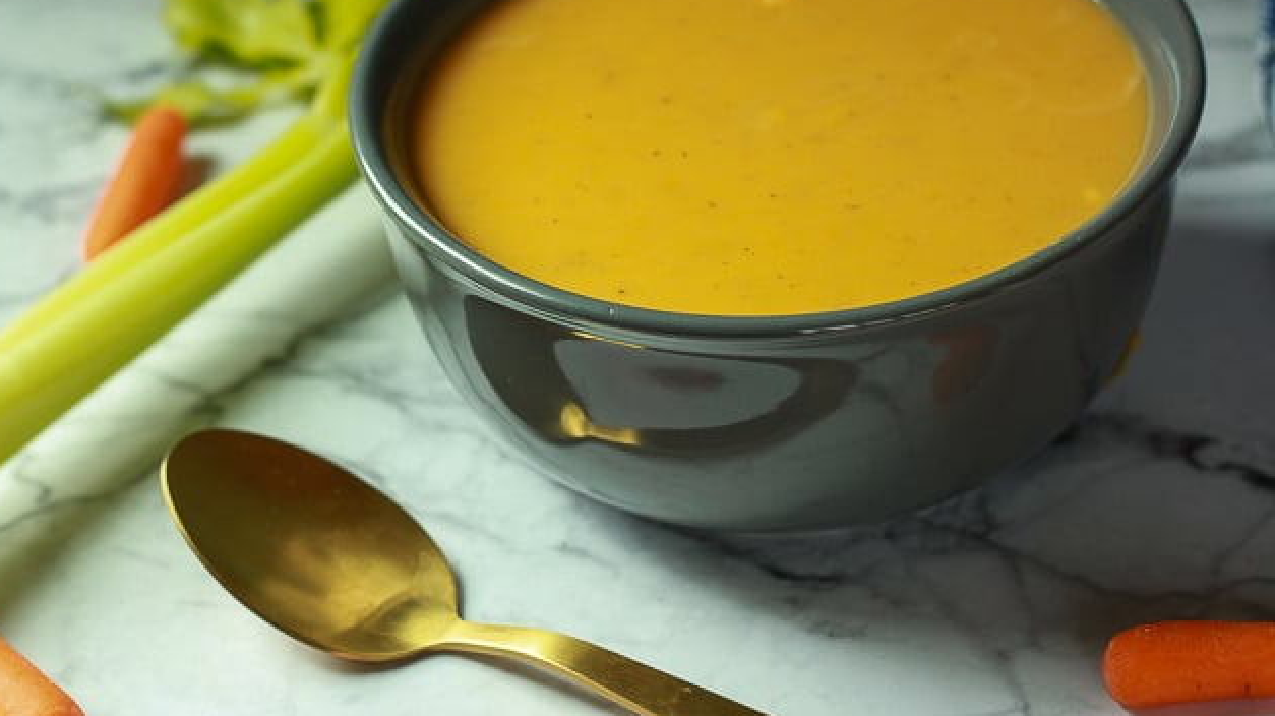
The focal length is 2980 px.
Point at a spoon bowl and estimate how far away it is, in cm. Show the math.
Location: (310, 546)
Edge pixels: (167, 456), (444, 633)
Apparent size = √((444 - 167)² + (633 - 456)²) = 329 px
Physical size ≈ 5.5 cm
Depth = focal length · physical size / apparent size = 2980 · 5.5 / 329 = 49.8 cm
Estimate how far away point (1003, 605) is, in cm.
49.0
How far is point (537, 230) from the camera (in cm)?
49.2
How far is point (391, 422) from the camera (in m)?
0.54
